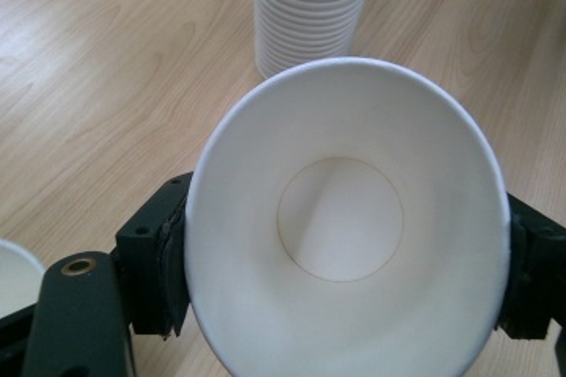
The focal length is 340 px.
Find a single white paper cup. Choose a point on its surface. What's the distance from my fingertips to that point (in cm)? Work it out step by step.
Where the fingertips would meet: pixel (319, 194), depth: about 11.2 cm
Single white paper cup: pixel (341, 228), depth: about 12.5 cm
Forward = object depth - fingertip depth = 12.5 - 11.2 = 1.3 cm
Right of the fingertips: about 0.9 cm
Down from the fingertips: about 1.3 cm
Straight-line distance = sqrt(forward^2 + right^2 + down^2) = sqrt(1.3^2 + 0.9^2 + 1.3^2) = 2.0 cm
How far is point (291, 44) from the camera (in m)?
0.223
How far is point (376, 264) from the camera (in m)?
0.122
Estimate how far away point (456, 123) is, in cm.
7.6
